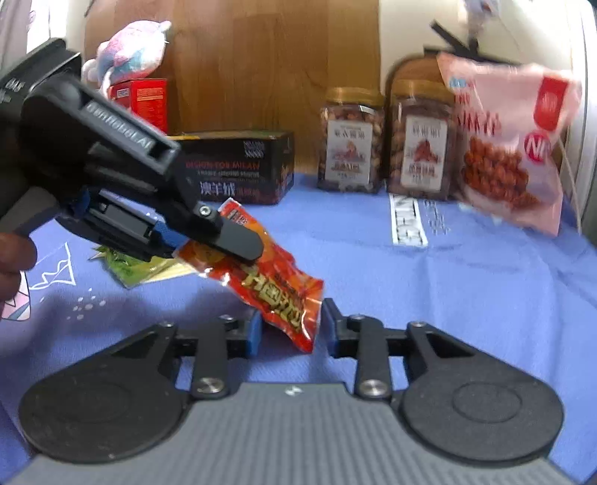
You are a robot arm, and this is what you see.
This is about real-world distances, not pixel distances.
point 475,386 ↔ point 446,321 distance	4 inches
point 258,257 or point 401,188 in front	point 258,257
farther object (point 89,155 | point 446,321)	point 446,321
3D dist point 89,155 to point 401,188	14 inches
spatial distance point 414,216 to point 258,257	9 inches
